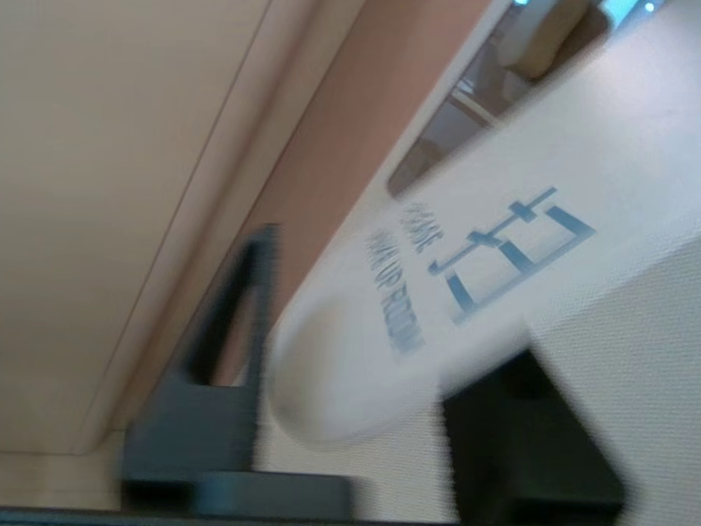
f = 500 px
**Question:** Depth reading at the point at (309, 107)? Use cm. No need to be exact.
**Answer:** about 62 cm

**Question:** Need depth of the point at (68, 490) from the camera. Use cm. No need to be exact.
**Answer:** about 80 cm

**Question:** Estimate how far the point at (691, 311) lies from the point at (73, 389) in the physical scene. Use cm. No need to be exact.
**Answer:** about 83 cm

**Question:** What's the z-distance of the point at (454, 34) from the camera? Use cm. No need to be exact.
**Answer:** about 40 cm

